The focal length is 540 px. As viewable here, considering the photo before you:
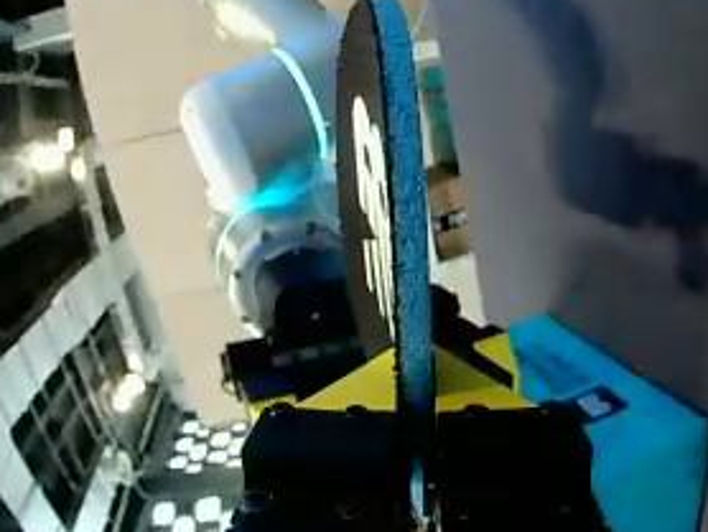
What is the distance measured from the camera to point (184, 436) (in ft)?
26.43

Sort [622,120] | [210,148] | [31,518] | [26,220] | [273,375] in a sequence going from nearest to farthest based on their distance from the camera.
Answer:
1. [273,375]
2. [210,148]
3. [622,120]
4. [31,518]
5. [26,220]

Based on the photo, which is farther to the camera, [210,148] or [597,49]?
[597,49]

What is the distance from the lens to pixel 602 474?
0.41 meters

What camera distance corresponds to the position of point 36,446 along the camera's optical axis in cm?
553.8

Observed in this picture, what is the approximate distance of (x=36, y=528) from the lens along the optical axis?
195.64 inches

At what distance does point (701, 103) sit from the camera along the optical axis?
0.34 meters

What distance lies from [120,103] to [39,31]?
5.14 meters

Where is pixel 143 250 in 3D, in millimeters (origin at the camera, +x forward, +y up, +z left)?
(2322, 33, 950)

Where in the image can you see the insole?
[383, 194]

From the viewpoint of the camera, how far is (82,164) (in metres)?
6.90

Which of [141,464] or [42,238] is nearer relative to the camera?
[42,238]

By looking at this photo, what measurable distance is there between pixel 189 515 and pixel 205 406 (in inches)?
213.60

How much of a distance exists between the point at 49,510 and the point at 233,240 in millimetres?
6884

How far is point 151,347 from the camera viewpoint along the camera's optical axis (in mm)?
8097

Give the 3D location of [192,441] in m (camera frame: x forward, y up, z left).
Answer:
(7.982, -2.850, 2.560)

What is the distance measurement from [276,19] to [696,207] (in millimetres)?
398

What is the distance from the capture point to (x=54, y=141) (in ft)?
21.80
